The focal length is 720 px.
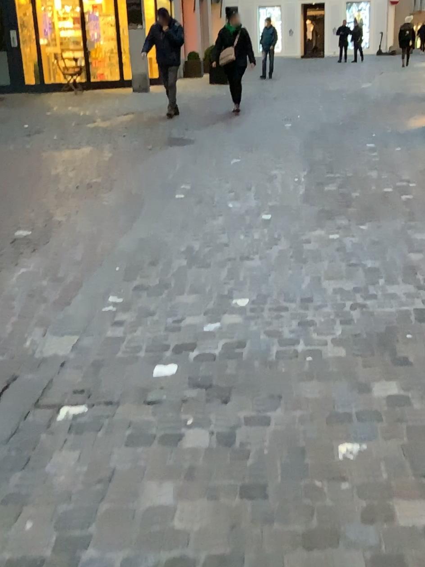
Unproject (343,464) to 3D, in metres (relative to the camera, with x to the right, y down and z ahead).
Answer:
(0.40, 0.55, 2.19)

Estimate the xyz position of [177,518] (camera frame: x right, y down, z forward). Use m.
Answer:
(-0.10, 0.66, 2.03)

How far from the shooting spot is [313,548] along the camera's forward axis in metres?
1.85

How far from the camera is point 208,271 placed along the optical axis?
4171 millimetres

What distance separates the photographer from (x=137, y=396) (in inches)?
109

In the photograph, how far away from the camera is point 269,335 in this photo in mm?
3245

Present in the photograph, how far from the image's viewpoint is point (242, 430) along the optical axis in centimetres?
246

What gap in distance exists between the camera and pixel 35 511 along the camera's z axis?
2124 mm

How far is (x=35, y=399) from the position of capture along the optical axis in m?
2.80

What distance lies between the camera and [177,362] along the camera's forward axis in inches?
120

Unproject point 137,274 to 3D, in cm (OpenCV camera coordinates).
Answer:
(-43, -5, 420)

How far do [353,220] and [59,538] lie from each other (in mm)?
3420

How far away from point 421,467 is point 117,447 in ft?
3.24

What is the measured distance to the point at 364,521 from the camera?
75.9 inches
